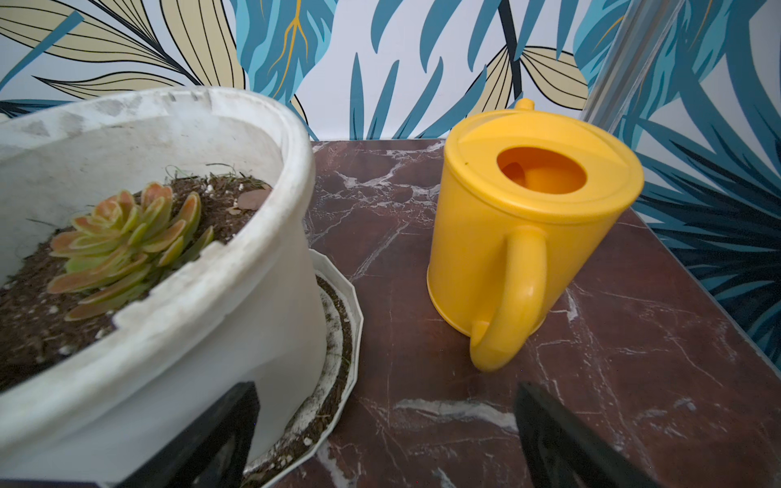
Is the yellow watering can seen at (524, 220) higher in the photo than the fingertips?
yes

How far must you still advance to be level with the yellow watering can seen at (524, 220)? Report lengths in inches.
2

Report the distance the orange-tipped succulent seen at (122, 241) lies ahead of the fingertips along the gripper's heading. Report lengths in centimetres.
3

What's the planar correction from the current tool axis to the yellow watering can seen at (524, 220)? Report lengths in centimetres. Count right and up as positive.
6, 4

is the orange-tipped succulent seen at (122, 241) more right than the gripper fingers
no

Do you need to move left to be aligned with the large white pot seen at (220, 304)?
yes

